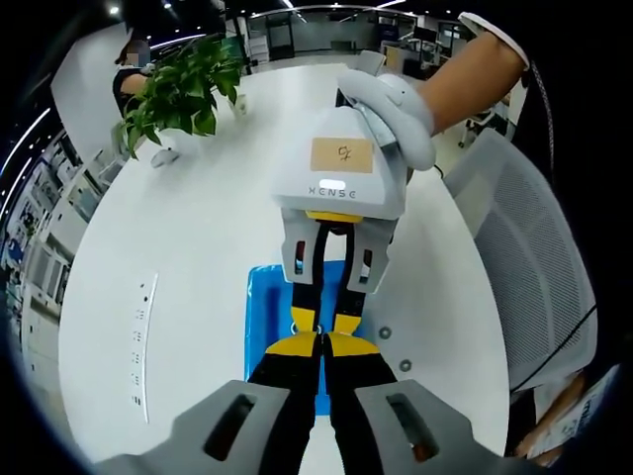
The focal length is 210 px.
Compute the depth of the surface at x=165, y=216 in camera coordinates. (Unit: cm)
It's about 37.5 cm away.

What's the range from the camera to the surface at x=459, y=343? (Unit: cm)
About 20.9 cm from the camera.

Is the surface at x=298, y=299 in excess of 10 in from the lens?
No

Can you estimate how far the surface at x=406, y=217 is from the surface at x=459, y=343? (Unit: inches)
It comes to 8.6 in.

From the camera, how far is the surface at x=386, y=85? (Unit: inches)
2.7 in from the camera.

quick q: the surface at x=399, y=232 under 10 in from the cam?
No

